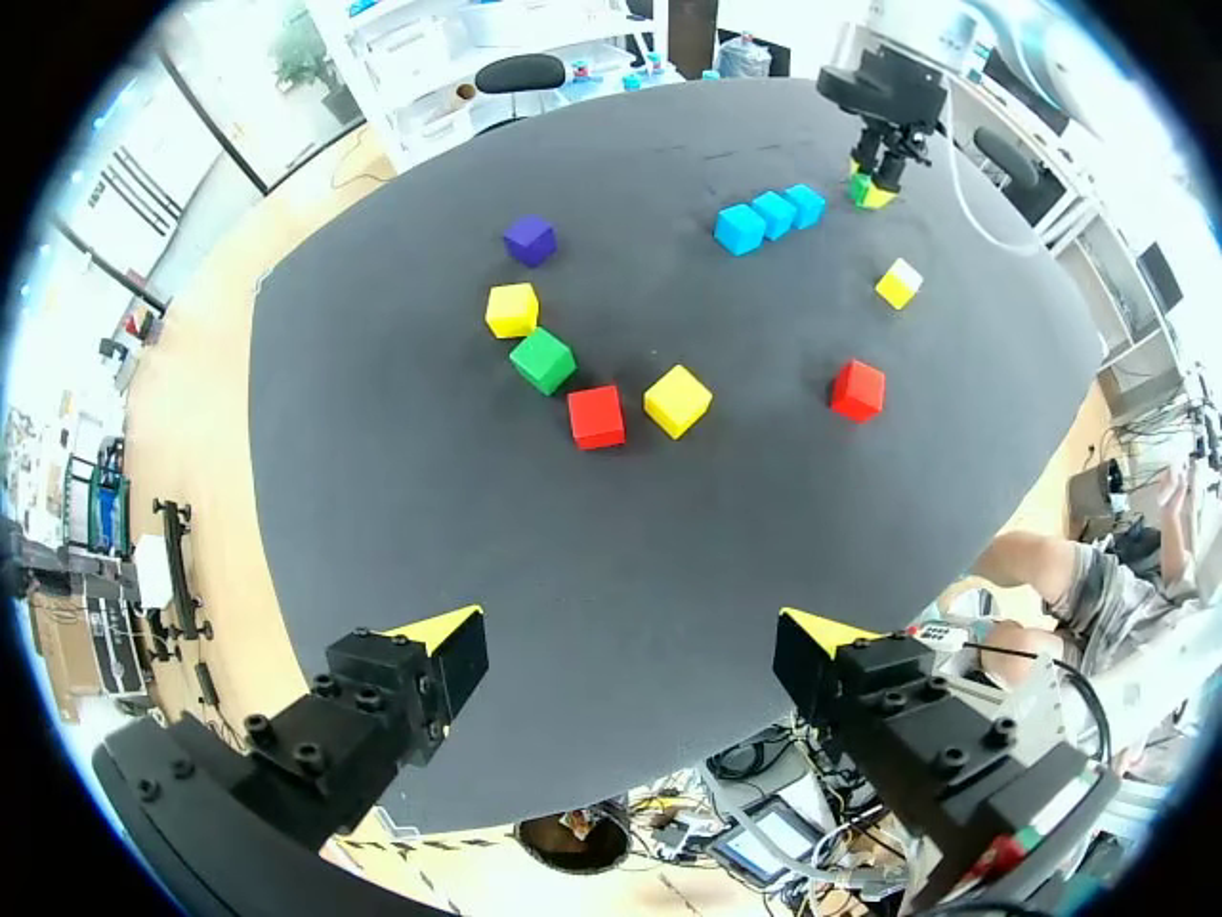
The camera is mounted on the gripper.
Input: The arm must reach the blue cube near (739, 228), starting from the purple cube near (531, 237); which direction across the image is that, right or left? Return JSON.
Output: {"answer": "right"}
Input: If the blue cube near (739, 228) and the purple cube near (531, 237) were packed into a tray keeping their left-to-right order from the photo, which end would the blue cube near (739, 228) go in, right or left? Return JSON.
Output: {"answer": "right"}
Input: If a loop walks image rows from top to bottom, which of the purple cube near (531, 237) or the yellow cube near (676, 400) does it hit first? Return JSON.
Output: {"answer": "the purple cube"}
